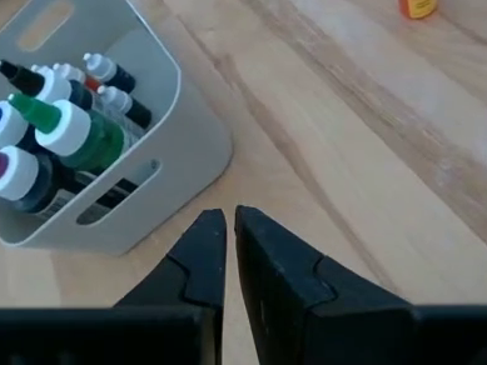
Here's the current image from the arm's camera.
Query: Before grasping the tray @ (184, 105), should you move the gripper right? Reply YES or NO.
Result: NO.
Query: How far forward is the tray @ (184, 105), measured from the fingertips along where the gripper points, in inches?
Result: About 4.2 inches.
